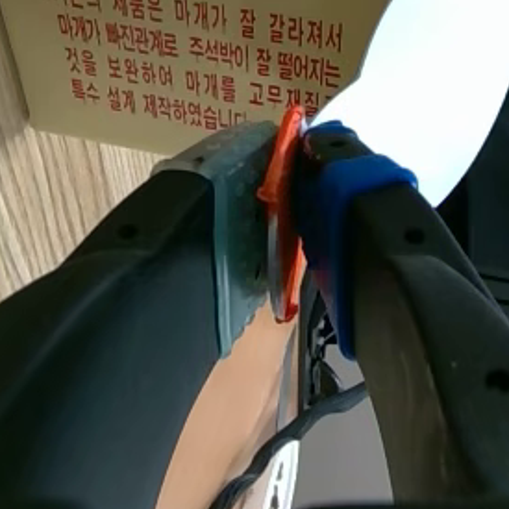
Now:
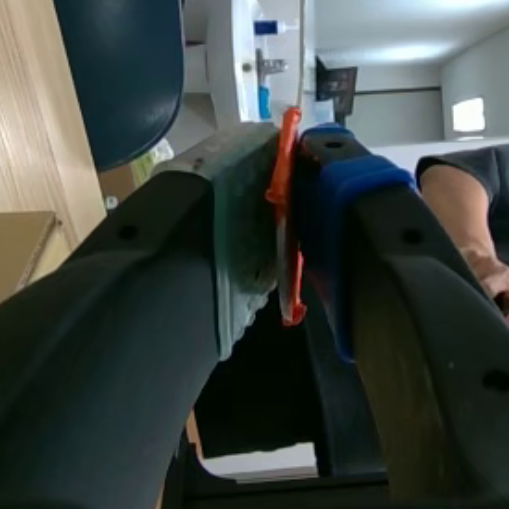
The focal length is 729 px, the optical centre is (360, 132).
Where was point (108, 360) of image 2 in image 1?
on the gripper
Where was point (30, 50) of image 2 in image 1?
out of view
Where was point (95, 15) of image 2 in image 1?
out of view
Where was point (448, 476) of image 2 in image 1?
on the gripper
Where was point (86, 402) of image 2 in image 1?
on the gripper
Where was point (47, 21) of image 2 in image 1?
out of view
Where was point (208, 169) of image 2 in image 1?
on the gripper
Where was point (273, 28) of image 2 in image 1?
out of view
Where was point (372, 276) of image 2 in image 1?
on the gripper
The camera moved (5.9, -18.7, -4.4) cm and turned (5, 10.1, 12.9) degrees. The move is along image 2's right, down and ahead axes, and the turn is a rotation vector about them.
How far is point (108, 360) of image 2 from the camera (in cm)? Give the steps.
Same point in image 1: it moves with the camera, so can't triangulate
Depth: about 7.5 cm
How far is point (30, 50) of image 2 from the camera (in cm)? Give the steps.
Same point in image 1: out of view, so can't triangulate
Depth: about 45.9 cm
